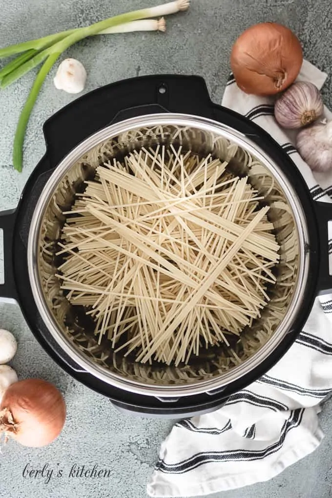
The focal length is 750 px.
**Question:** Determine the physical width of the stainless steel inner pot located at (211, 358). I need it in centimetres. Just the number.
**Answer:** 25.4

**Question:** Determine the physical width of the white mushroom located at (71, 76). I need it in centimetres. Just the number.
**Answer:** 3.5

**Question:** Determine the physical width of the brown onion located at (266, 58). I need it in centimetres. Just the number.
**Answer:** 7.6

